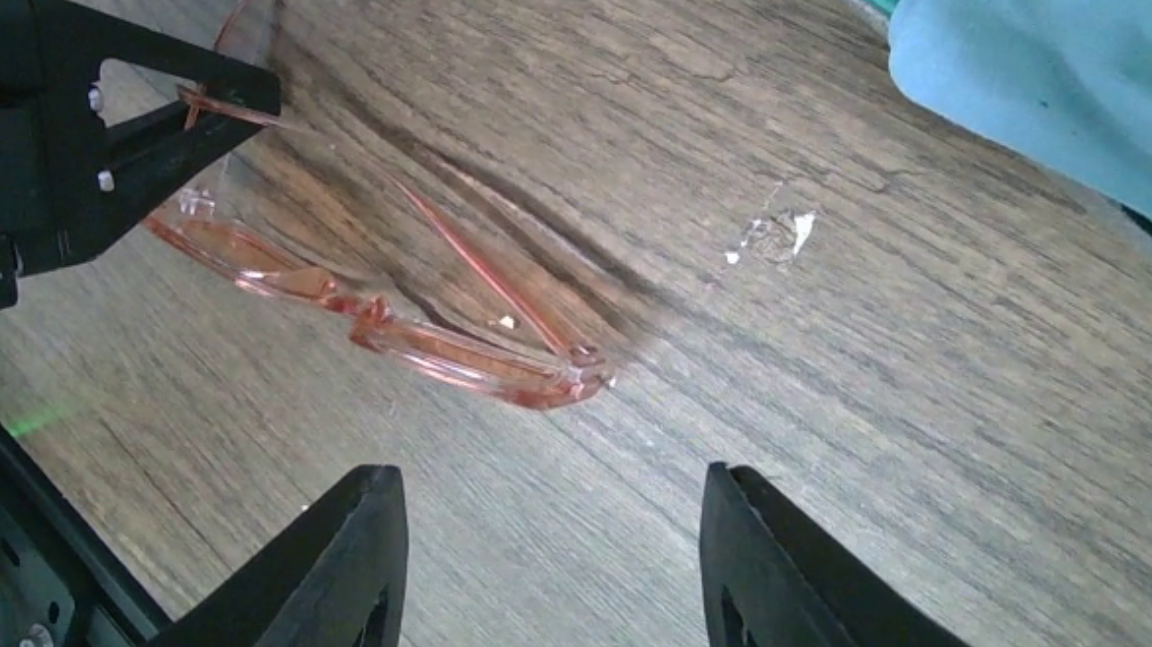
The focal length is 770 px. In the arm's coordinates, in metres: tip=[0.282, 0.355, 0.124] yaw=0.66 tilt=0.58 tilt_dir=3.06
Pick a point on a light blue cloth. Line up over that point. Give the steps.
Light blue cloth: pixel (1031, 36)
Where the gripper would land: (741, 349)
Error right in the picture ≈ 0.058 m
Error up in the picture ≈ 0.070 m
Picture right, in the arm's axes = (cos(yaw), sin(yaw)) = (cos(0.66), sin(0.66)) = (0.790, 0.613)
Picture up, in the arm's axes = (-sin(yaw), cos(yaw)) = (-0.613, 0.790)
Move = error right · picture right + error up · picture up = 0.058 · (0.790, 0.613) + 0.070 · (-0.613, 0.790) = (0.003, 0.091) m
Goal = tip + move = (0.282, 0.355) + (0.003, 0.091) = (0.285, 0.446) m
Distance to move = √(0.003² + 0.091²) = 0.091 m
Lined up to begin with (within 0.02 m)? 0.091 ≥ 0.02, so no
